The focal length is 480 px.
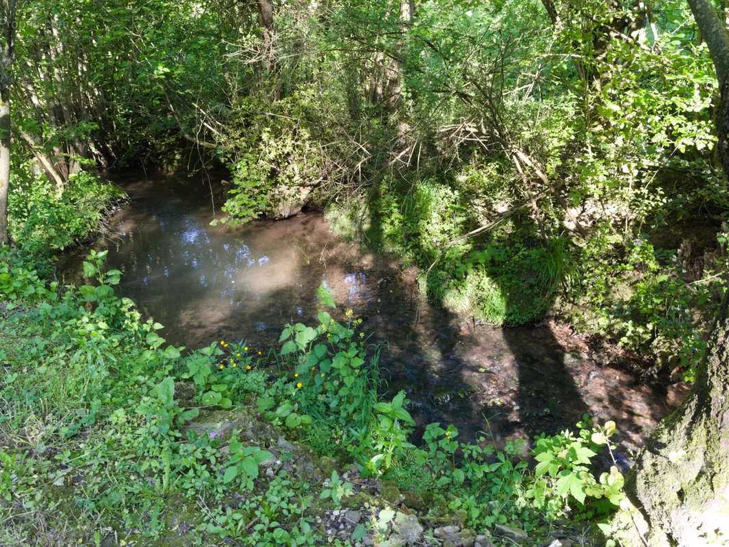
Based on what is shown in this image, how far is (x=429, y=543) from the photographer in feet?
9.27

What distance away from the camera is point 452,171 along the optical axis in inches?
330

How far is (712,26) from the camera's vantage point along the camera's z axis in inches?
111

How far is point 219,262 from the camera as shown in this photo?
9577 mm

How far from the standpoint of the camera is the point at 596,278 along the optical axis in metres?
6.17

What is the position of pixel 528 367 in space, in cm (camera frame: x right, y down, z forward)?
(208, 119, 612)

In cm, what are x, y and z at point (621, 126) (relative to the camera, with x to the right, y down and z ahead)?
(287, -164, 538)

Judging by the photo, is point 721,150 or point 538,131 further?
point 538,131

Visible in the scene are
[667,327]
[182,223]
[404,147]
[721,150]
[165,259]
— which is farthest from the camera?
[182,223]

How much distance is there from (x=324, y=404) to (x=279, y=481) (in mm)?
1657

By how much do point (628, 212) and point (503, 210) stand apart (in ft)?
6.76

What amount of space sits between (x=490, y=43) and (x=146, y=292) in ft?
21.6

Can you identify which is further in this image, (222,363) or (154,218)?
(154,218)

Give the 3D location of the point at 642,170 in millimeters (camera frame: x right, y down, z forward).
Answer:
(3359, -1249, 5840)

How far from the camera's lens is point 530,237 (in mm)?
7413

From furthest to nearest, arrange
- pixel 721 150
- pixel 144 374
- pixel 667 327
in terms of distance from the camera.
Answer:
pixel 667 327 > pixel 144 374 > pixel 721 150

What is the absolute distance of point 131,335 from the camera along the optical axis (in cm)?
523

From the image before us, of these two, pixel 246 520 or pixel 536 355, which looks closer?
pixel 246 520

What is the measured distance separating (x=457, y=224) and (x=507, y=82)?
2368 mm

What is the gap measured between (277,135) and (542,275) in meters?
6.17

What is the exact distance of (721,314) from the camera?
110 inches

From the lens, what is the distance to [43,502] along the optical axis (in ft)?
9.10

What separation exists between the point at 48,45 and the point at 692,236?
40.3ft
